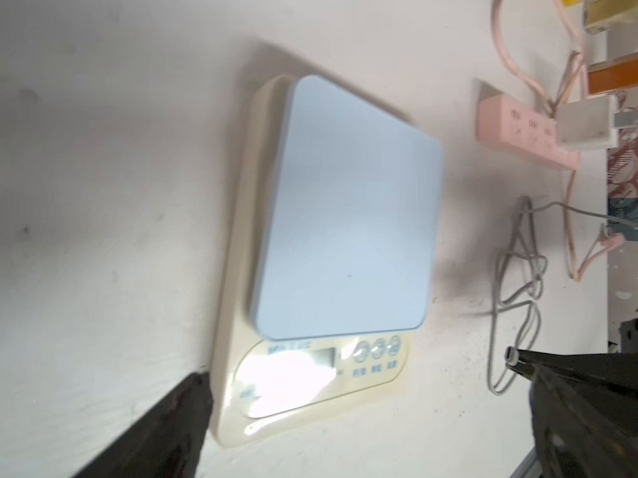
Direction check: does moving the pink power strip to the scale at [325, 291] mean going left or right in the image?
left
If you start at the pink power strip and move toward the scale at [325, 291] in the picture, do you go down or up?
down
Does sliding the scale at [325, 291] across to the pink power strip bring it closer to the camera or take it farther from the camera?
farther
